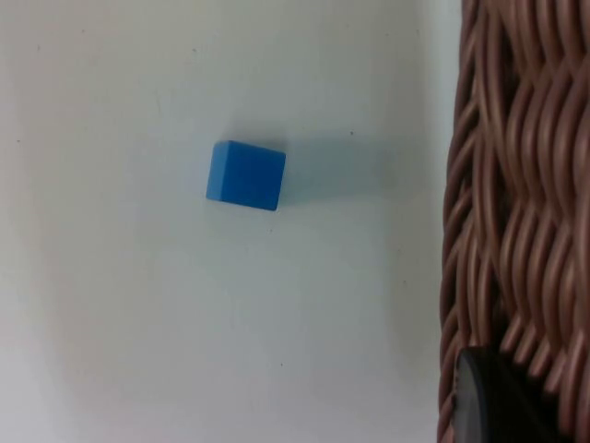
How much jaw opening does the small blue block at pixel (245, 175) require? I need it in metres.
about 0.037 m

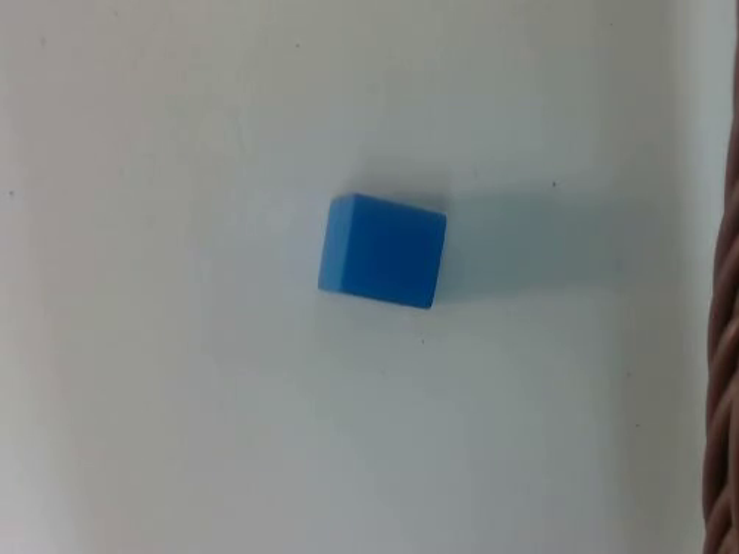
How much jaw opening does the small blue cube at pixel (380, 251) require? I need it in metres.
about 0.037 m

